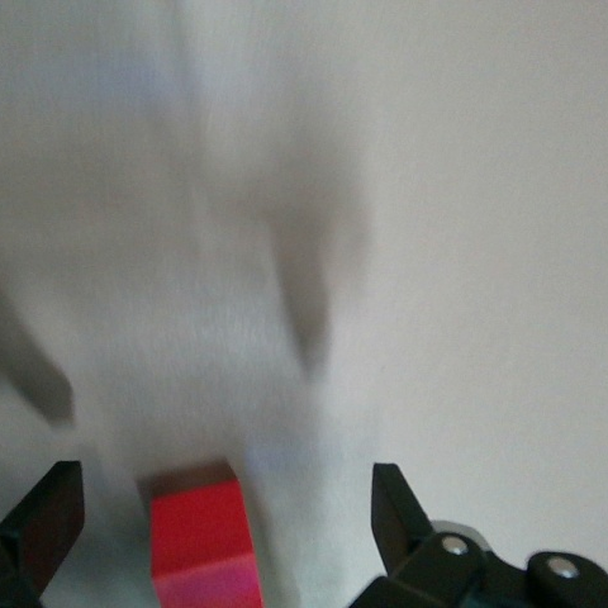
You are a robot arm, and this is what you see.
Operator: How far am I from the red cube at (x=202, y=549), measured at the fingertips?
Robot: 18 millimetres
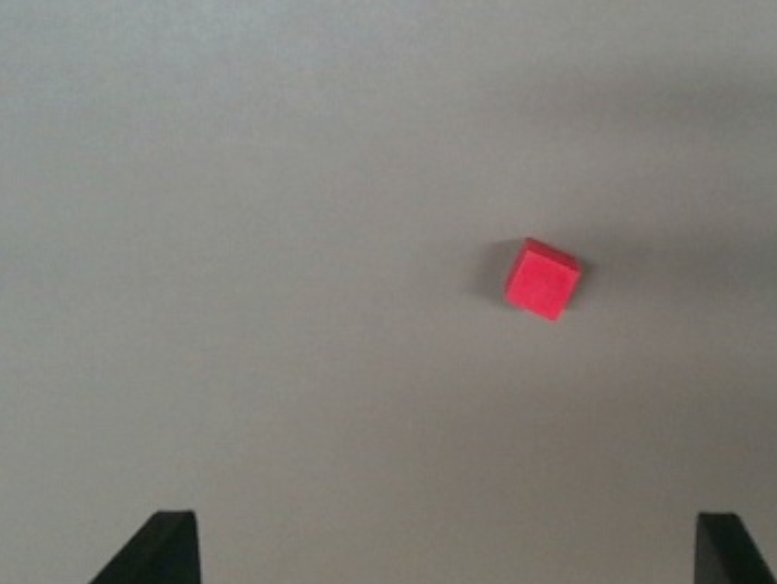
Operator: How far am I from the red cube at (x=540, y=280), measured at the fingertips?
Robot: 361 millimetres
